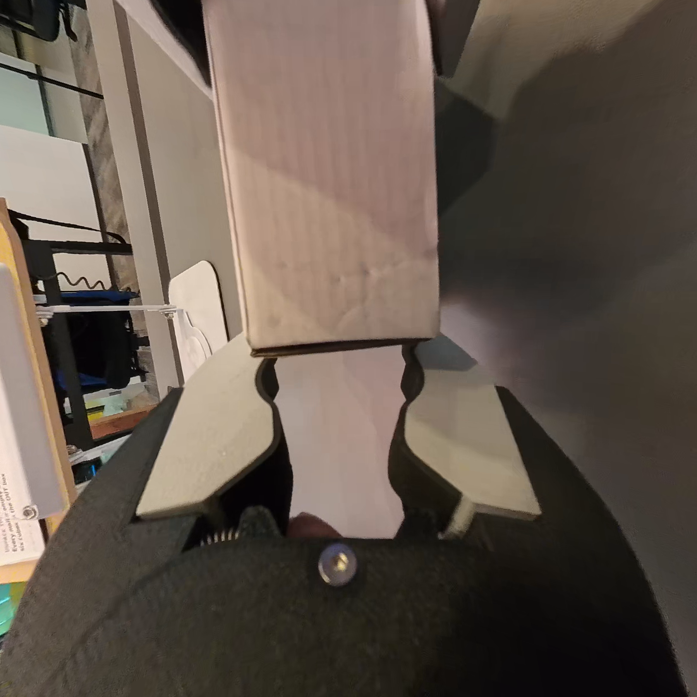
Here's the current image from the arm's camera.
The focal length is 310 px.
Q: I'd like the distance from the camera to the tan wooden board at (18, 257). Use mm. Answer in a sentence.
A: From the viewpoint of this photo, the tan wooden board at (18, 257) is 252 mm away.
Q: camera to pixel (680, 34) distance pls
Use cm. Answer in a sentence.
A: The z-distance from the camera to pixel (680, 34) is 9.4 cm.
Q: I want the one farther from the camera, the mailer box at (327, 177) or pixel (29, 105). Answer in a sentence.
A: Of the mailer box at (327, 177) and pixel (29, 105), the more distant from the viewpoint is pixel (29, 105).
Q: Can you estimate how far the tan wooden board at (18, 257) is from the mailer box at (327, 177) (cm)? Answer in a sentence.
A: The tan wooden board at (18, 257) lies at a distance from the mailer box at (327, 177) of about 32.2 cm.
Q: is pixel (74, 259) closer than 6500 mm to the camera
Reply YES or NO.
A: YES
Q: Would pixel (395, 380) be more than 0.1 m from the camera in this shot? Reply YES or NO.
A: YES
